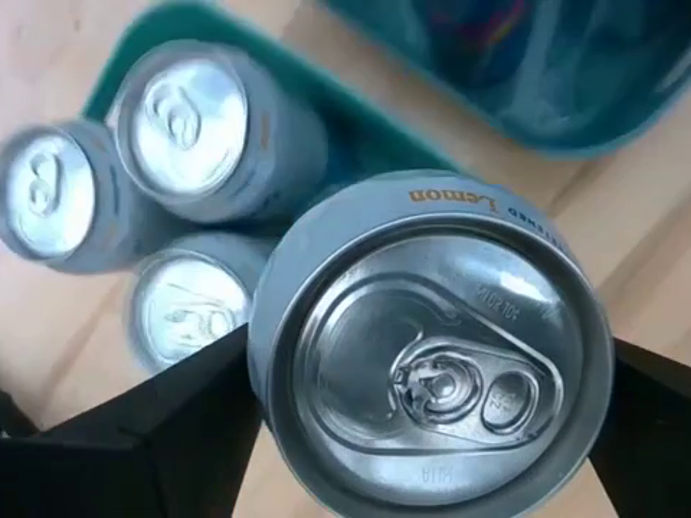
The scene depth at the spot at pixel (628, 137) is 0.169 meters.
The nearer to the camera, of the spot at pixel (665, 150) and the spot at pixel (657, 461), is the spot at pixel (657, 461).
Out of the spot at pixel (118, 354) and the spot at pixel (343, 449), closest to the camera is the spot at pixel (343, 449).
The scene depth at the spot at pixel (311, 415) is 0.074 meters.
The segment joining the spot at pixel (628, 137) and the spot at pixel (665, 150) has a length of 0.089 meters.
